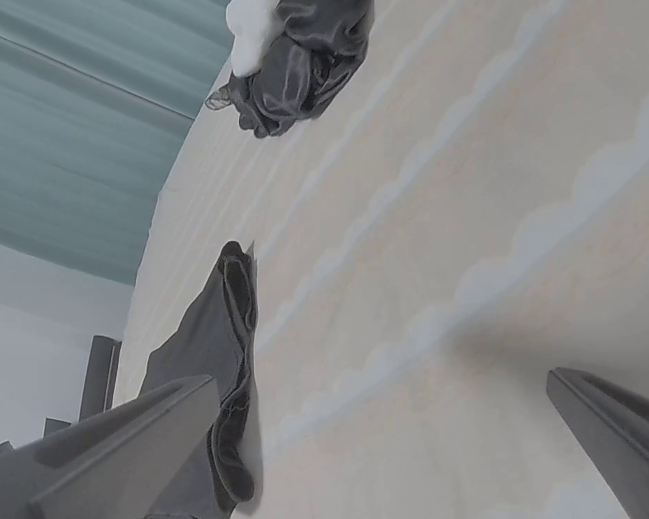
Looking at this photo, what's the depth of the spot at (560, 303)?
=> around 9.6 cm
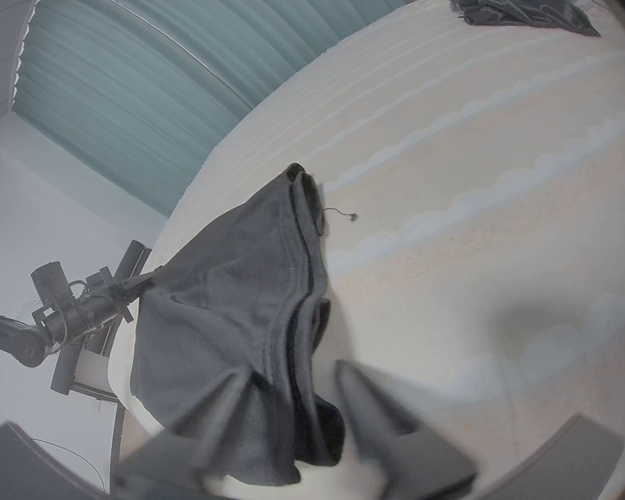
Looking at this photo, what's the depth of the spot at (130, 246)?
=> around 165.6 cm
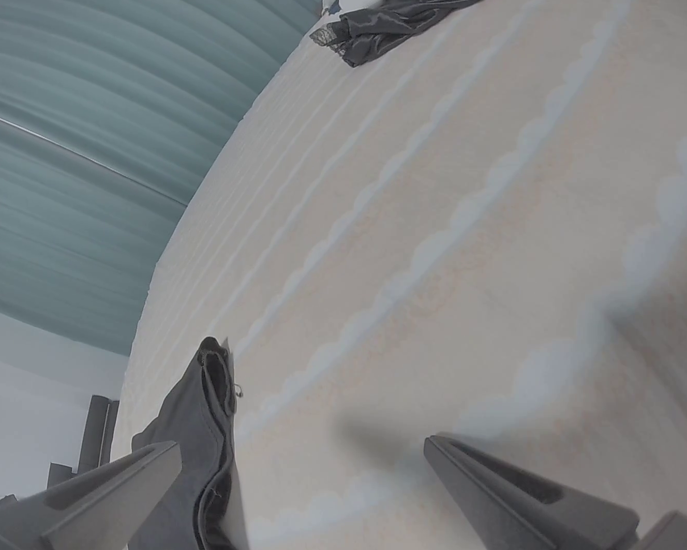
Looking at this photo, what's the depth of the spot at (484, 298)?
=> around 10.7 cm
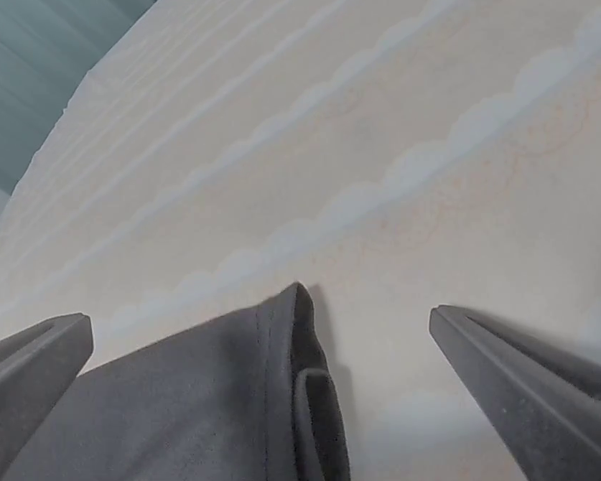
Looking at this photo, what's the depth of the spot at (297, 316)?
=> around 12.4 cm
